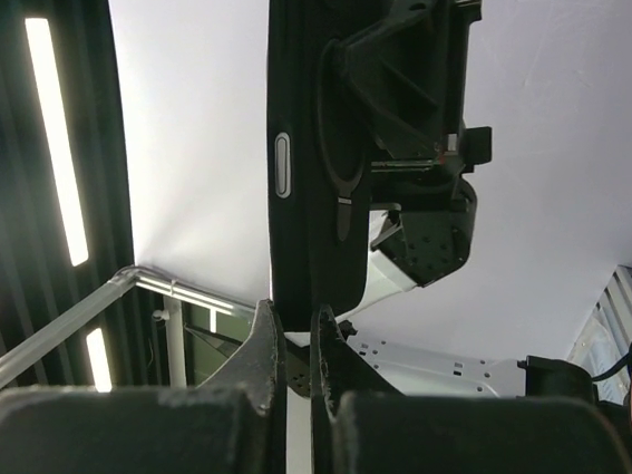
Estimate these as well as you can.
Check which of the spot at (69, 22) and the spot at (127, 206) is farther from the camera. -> The spot at (127, 206)
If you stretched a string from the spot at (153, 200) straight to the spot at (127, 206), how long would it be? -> 85.3 inches
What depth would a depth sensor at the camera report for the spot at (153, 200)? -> 36.8 inches
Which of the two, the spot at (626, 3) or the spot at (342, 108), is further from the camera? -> The spot at (626, 3)
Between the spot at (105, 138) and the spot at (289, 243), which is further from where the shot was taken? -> The spot at (105, 138)
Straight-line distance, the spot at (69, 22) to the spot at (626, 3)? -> 99.8 inches
